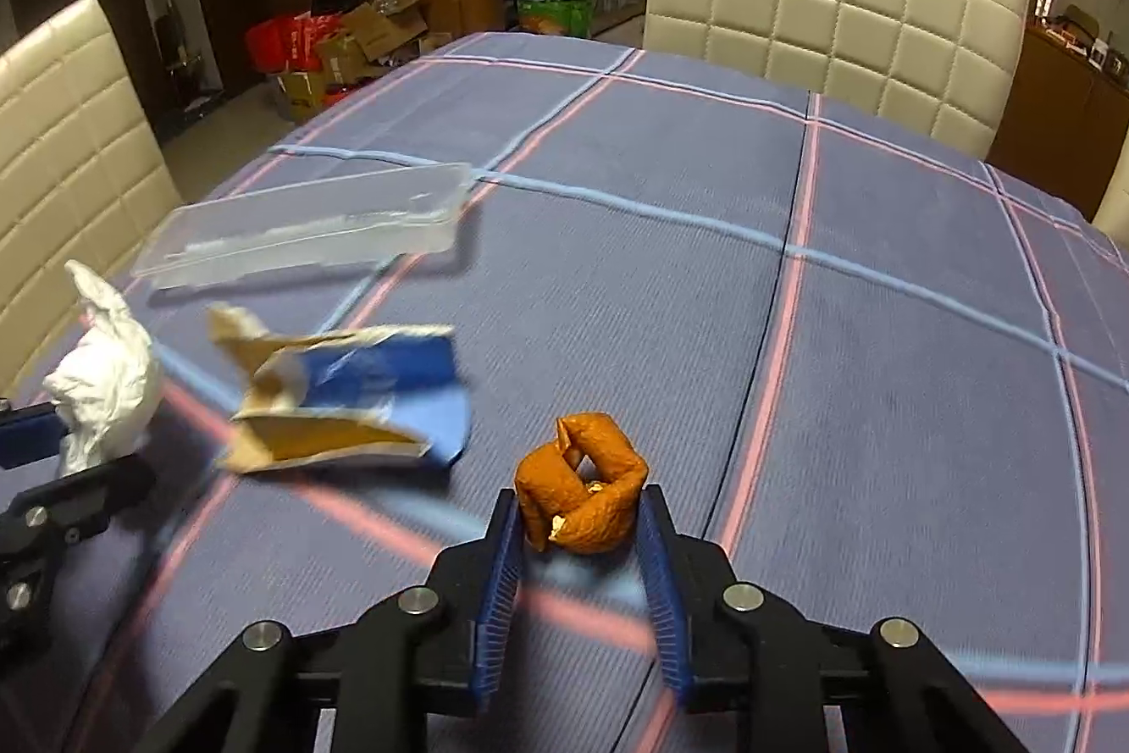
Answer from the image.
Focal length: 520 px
is the orange scrap at 567,511 over 2 inches wide
Answer in JSON.
Answer: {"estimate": false}
Where along the depth axis is the orange scrap at 567,511, counting from the camera? (Unit: inches) Answer in JSON.
Answer: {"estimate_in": 4.3}
